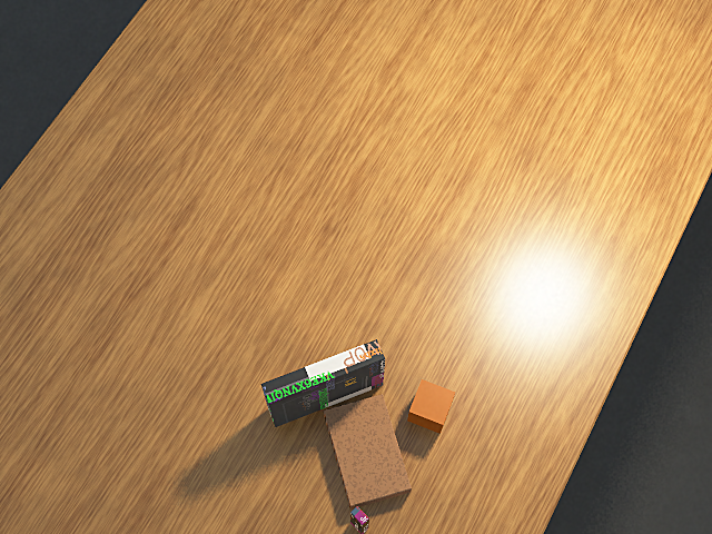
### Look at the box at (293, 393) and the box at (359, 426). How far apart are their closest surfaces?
~0.6 centimeters

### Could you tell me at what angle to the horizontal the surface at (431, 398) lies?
~0 deg

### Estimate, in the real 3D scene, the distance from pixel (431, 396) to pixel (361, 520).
~14.2 centimeters

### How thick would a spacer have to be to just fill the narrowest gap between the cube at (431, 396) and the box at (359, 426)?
~1.8 centimeters

